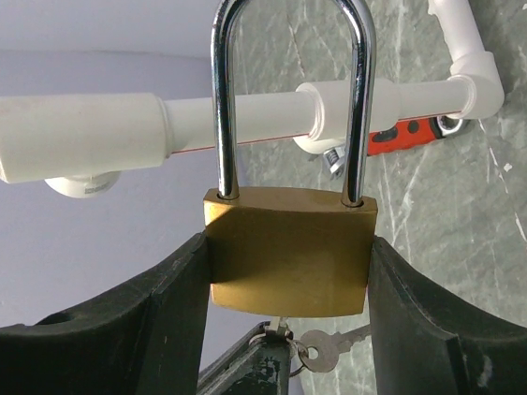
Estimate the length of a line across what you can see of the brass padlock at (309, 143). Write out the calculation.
True span ≈ 4.5 cm
Endpoints: (216, 143), (366, 143)
Span in the image = 366 - 216 = 150 px
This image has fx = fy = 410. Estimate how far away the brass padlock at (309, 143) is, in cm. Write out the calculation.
Depth = focal length × true span / span in the image = 410 × 4.5 / 150 = 12.3 cm
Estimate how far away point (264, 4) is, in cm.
63.6
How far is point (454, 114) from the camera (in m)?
0.31
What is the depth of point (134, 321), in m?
0.08
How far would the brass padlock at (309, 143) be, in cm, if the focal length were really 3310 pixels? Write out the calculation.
Depth = focal length × true span / span in the image = 3310 × 4.5 / 150 = 99.3 cm
